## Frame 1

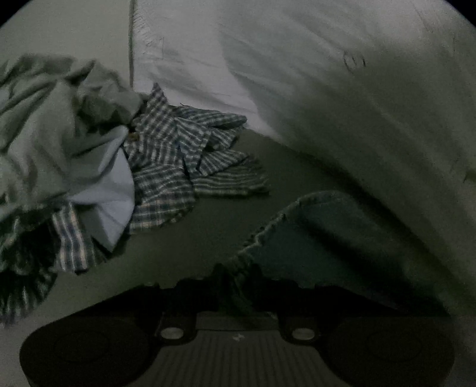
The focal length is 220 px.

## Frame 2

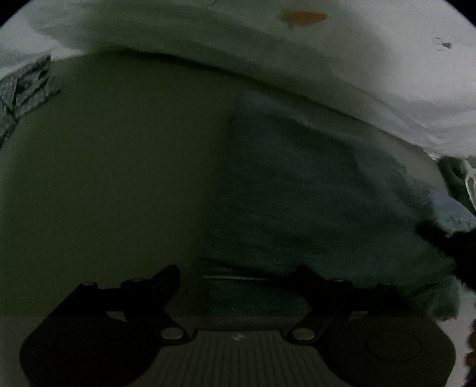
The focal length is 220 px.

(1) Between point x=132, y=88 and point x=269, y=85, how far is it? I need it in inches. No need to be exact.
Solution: Around 8 in.
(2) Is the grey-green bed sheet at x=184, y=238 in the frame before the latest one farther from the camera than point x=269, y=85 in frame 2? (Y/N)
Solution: N.
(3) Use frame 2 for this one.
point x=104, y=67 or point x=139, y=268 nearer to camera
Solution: Point x=139, y=268.
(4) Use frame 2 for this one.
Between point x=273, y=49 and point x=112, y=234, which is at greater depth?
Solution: Point x=273, y=49.
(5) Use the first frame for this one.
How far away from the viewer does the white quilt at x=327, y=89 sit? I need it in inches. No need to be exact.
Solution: Around 9 in.
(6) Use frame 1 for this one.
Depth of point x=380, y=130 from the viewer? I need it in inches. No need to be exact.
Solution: Around 8 in.
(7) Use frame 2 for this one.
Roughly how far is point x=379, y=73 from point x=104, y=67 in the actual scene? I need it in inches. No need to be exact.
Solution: Around 17 in.
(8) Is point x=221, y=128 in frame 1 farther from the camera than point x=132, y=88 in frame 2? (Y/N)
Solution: Y.
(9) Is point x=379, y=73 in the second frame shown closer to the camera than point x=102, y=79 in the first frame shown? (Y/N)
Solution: N.
